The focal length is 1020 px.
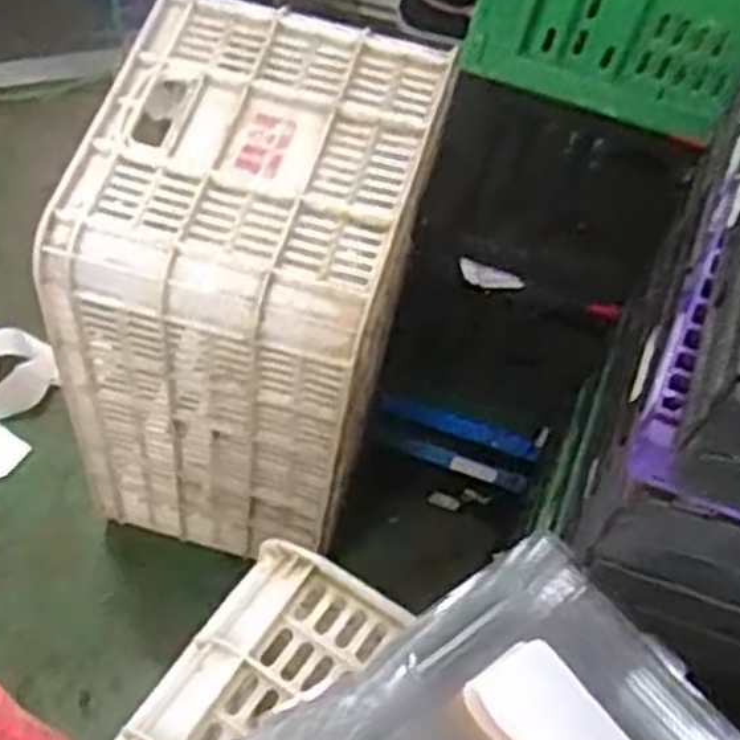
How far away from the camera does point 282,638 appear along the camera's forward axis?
764mm

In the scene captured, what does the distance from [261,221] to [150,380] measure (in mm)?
217

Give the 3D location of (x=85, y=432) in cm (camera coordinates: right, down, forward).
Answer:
(-35.4, 7.6, 124.0)

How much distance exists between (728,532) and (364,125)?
2.063ft

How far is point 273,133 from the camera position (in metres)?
1.06

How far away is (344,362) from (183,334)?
0.16 m

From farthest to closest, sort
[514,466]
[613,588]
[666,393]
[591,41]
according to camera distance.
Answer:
[514,466]
[591,41]
[613,588]
[666,393]

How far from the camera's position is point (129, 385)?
1104 mm

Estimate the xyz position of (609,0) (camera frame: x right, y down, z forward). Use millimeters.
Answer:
(172, -267, 845)

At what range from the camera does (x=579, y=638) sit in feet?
2.08

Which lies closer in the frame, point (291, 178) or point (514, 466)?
point (291, 178)

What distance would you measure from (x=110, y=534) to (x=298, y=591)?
72.1cm

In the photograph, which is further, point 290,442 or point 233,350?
point 290,442

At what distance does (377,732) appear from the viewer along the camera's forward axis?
0.58m

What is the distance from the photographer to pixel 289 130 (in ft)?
3.50

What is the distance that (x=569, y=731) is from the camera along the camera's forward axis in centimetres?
58.9

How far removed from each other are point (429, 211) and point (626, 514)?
541 mm

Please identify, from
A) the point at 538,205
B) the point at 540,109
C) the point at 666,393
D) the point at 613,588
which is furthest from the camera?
the point at 538,205

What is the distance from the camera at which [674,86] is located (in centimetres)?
88.5

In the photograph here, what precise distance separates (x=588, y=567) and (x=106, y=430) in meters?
0.73

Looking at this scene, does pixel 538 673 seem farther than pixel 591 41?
No

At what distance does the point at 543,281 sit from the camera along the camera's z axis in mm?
1149

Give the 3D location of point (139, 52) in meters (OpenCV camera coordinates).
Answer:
(-0.237, -0.316, 1.077)
